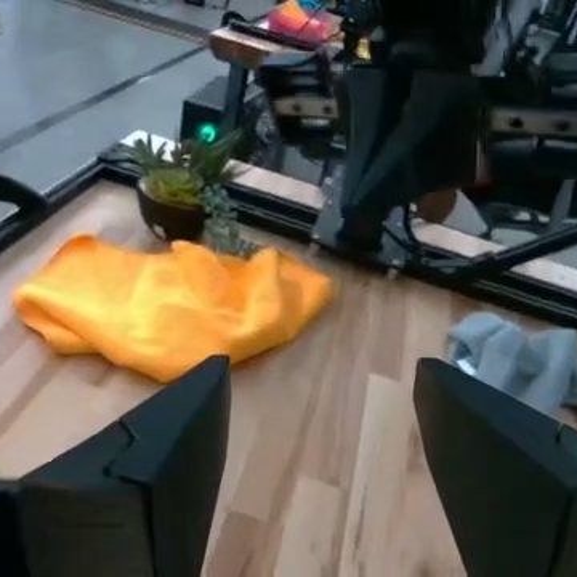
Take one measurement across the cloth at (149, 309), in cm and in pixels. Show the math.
True span ≈ 28.5 cm
Endpoints: (13, 298), (307, 323)
Apparent span = √((307 − 13)² + (323 − 298)²) = 295 px
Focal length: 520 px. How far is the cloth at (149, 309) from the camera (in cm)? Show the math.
Depth = focal length × true span / apparent span = 520 × 28.5 / 295 = 50.2 cm
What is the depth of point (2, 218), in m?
0.572
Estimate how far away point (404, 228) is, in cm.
68.9
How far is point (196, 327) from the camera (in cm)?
48.6
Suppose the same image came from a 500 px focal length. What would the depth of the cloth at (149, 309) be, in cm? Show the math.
Depth = focal length × true span / apparent span = 500 × 28.5 / 295 = 48.3 cm
